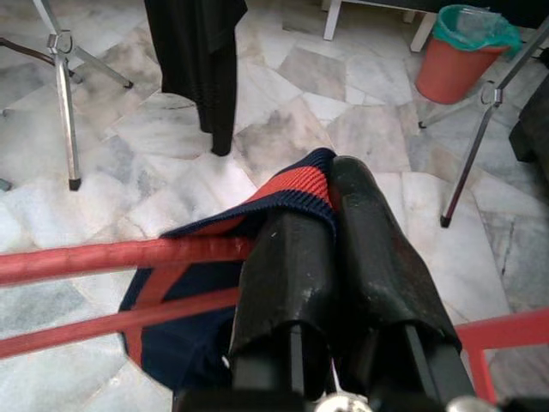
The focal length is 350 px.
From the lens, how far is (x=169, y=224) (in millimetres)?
938

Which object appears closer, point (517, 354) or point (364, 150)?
point (517, 354)

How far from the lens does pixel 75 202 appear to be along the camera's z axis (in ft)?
3.092

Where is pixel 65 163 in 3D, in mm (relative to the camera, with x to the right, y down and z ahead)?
(-619, -110, 1007)

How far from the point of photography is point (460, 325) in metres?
0.827

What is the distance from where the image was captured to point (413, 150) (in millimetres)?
1182

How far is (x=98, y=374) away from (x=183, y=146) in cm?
65.1

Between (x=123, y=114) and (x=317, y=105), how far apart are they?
0.668m

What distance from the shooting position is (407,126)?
1.241 m

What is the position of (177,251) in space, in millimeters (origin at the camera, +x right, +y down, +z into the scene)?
(-27, 14, 95)

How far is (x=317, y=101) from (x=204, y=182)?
1.754 ft

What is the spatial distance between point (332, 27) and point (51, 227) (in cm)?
125.8

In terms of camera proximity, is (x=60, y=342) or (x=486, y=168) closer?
(x=60, y=342)

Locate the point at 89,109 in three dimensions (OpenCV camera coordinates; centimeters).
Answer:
(-61.6, -30.1, 113.2)

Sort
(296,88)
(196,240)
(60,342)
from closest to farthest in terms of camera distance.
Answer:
1. (196,240)
2. (60,342)
3. (296,88)

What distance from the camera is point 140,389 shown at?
73.3 centimetres

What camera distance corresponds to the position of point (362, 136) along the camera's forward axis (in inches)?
47.02

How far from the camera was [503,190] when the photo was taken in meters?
1.125

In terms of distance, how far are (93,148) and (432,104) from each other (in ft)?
3.947

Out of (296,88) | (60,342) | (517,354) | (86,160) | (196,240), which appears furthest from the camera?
(296,88)

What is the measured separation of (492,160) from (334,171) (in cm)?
134.1

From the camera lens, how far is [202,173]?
1.036 meters
